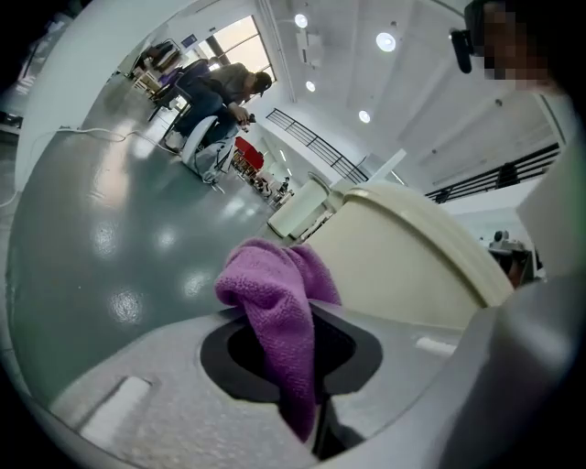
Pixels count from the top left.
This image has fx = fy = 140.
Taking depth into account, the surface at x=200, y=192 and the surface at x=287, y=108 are 824.6 centimeters apart.
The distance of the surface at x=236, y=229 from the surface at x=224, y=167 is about 58.5 centimeters.
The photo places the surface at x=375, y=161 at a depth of 554.4 centimeters.
